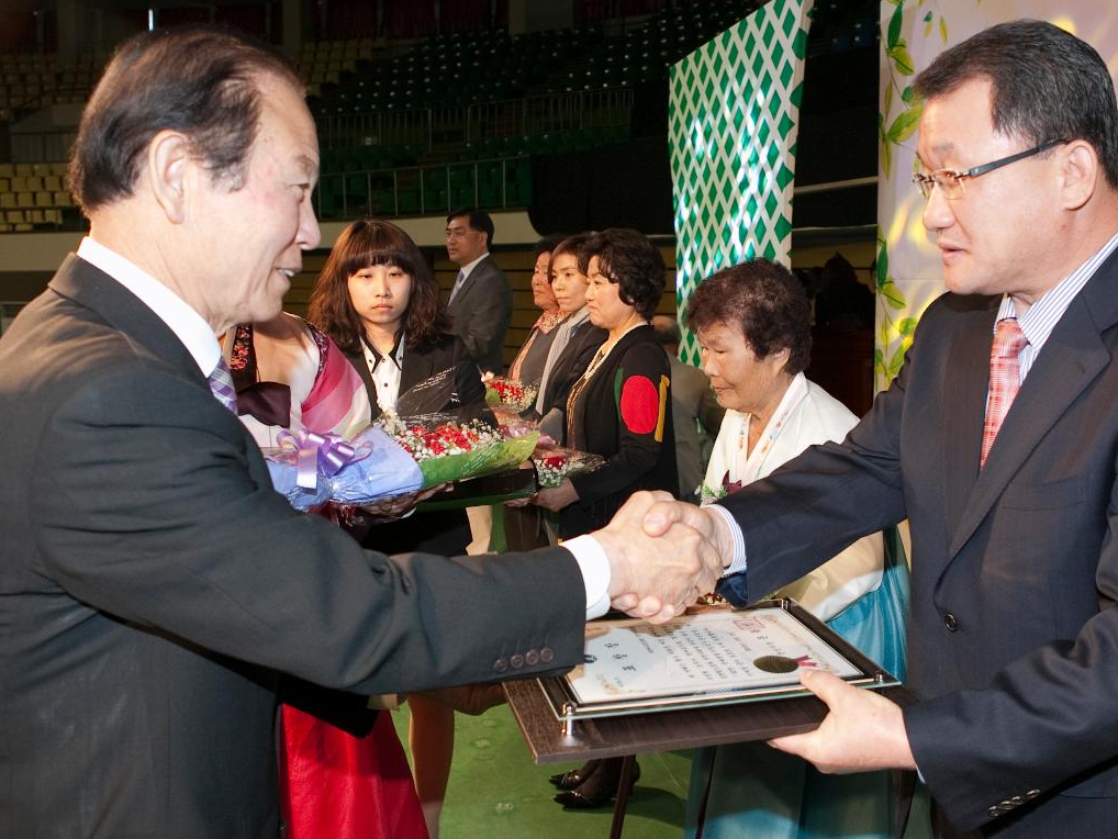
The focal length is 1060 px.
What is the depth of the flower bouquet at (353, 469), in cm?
180.1
